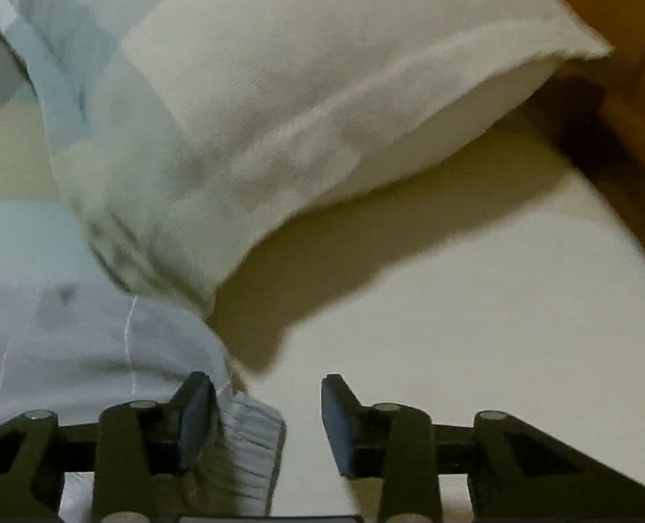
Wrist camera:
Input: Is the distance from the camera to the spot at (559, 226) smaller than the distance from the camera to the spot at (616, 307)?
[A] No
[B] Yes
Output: [A] No
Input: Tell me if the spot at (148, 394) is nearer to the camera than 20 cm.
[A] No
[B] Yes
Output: [B] Yes
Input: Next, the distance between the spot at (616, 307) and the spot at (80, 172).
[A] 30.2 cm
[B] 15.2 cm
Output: [A] 30.2 cm
